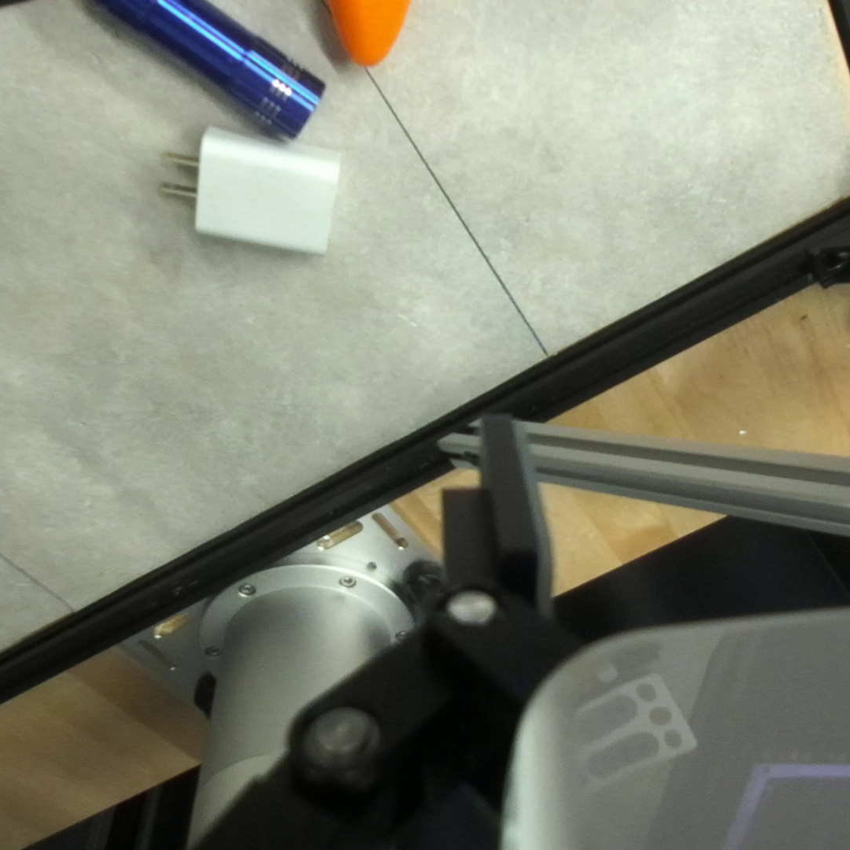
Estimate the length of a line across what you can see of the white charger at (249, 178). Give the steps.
True size ~ 3.9 cm
Endpoints: (239, 239), (257, 139)
Size in pixels = sqrt((257 - 239)**2 + (239 - 139)**2) = 102 px
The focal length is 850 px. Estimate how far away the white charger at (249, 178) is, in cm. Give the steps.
Depth = focal length * true size / size in pixels = 850 * 3.9 / 102 = 32.5 cm
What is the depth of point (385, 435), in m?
0.42
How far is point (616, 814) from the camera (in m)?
0.07
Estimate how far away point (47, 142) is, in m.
0.33
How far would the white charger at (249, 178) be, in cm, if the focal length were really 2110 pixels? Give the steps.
Depth = focal length * true size / size in pixels = 2110 * 3.9 / 102 = 80.7 cm
